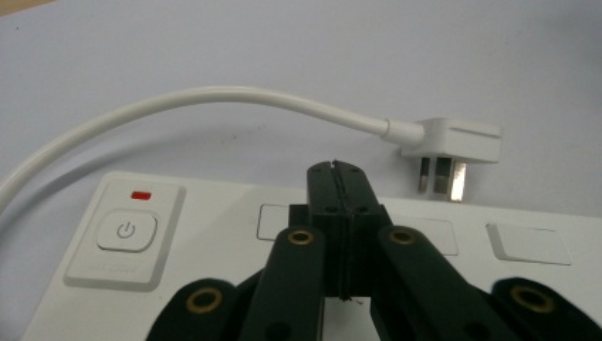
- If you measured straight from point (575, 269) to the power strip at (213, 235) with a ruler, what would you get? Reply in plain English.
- The straight-line distance between point (575, 269) and the power strip at (213, 235) is 13.4 cm.
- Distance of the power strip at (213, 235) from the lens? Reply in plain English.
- The power strip at (213, 235) has a depth from the camera of 10.7 cm.
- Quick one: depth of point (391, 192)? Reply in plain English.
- Seen from the camera, point (391, 192) lies at a depth of 15.4 cm.
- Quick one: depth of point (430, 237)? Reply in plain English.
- Point (430, 237) is at a depth of 11.5 cm.
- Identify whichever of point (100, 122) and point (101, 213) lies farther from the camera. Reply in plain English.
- Of point (100, 122) and point (101, 213), the one with the larger depth is point (100, 122).
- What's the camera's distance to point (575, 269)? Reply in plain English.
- From the lens, point (575, 269) is about 11.5 cm away.
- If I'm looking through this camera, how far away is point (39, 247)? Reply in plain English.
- In camera coordinates, point (39, 247) has a depth of 12.3 cm.
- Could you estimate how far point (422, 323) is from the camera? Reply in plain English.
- Seen from the camera, point (422, 323) lies at a depth of 5.0 cm.
